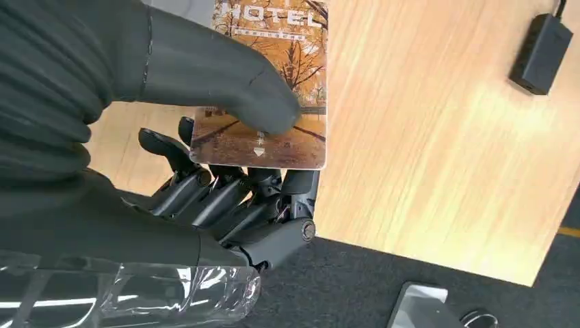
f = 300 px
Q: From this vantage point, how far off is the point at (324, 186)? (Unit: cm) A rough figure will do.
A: Around 25 centimetres.
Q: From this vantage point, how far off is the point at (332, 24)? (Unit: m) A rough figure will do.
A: Around 0.22 metres.
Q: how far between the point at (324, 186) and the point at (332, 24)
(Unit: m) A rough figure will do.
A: Around 0.13 metres.
